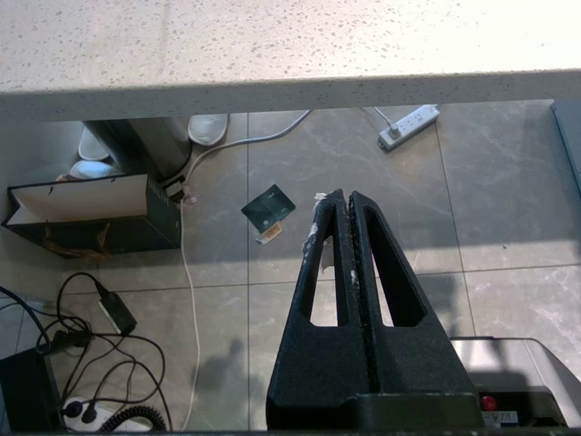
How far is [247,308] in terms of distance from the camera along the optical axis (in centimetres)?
105.6

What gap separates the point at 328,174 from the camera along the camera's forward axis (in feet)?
3.891

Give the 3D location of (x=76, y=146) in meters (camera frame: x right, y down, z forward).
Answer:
(-0.642, -0.217, 1.225)

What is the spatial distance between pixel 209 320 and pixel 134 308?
204 mm

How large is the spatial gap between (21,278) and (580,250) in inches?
58.17

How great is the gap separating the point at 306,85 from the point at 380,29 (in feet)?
0.250

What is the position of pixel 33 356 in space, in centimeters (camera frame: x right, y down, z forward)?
(-59.2, 32.0, 93.7)

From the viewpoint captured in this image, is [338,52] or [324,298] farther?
[324,298]

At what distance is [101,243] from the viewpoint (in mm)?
911

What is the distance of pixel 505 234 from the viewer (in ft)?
3.622

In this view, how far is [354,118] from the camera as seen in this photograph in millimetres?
1252

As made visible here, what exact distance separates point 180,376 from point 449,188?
906 mm

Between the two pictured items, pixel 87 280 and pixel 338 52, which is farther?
pixel 87 280

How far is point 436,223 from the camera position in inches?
44.12

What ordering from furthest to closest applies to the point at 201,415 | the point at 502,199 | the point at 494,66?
the point at 502,199 → the point at 201,415 → the point at 494,66

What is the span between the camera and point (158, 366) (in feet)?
3.320

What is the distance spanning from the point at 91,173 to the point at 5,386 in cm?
55.8

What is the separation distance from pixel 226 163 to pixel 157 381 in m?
0.627

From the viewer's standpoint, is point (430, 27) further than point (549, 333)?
No

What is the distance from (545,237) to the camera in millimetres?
1101

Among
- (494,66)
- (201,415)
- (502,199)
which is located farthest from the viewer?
(502,199)

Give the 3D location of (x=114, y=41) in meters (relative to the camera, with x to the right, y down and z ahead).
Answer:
(-0.132, -0.133, 0.306)

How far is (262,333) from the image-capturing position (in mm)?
1032
